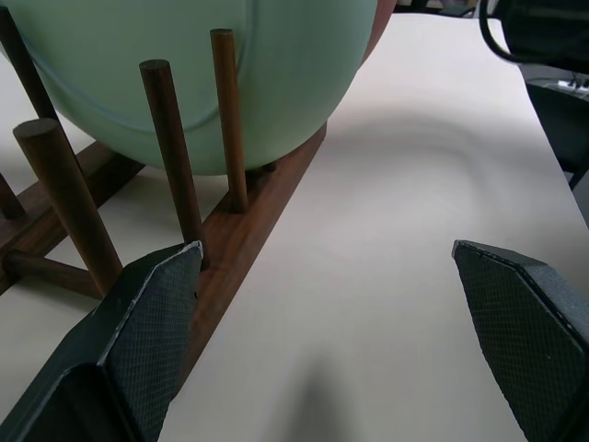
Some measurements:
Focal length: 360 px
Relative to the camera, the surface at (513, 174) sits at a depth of 23.7 cm.
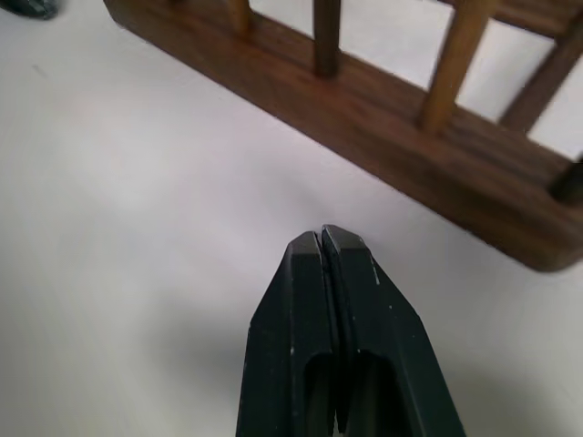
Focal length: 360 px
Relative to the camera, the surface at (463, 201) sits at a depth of 9.9 cm.
